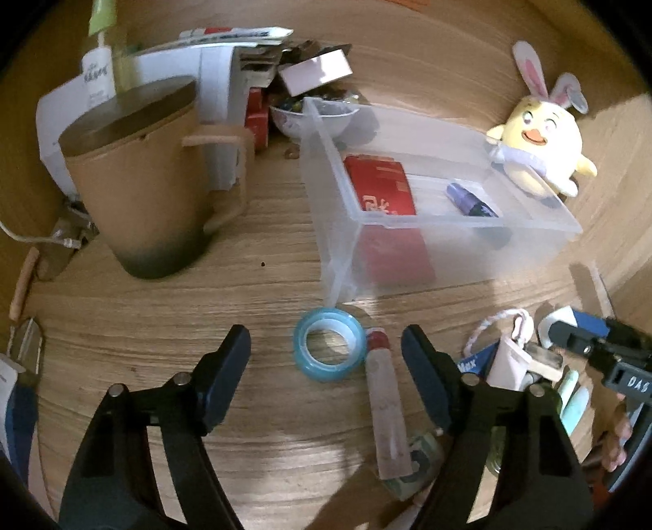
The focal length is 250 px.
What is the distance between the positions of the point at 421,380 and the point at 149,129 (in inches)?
6.09

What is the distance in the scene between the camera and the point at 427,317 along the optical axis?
16.0 cm

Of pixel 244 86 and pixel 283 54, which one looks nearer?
pixel 244 86

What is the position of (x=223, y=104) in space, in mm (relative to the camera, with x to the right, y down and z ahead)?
(-74, -116, 144)

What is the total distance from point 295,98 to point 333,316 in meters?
0.226

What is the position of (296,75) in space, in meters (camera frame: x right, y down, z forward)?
(-0.030, -0.195, 0.206)

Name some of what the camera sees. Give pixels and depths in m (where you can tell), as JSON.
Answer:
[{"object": "red-capped tube", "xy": [385, 408], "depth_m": 0.101}, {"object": "blue tape roll", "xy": [329, 351], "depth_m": 0.139}, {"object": "pump bottle", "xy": [98, 69]}, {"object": "bowl", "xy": [288, 122], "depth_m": 0.234}, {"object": "purple bottle", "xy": [469, 200], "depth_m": 0.216}, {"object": "red box", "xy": [381, 184], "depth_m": 0.203}]

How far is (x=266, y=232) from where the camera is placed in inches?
7.43

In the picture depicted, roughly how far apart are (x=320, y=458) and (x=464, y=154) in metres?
0.327

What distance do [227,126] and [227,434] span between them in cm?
16.1

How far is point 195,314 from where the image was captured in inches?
5.51

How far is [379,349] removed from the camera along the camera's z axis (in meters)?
0.125

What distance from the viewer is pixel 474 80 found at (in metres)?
0.272

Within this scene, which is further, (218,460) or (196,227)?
(196,227)

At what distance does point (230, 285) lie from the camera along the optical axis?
15.6 centimetres

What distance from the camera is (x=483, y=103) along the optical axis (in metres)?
0.305

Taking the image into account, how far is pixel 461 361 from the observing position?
130 mm

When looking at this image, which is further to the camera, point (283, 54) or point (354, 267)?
point (283, 54)
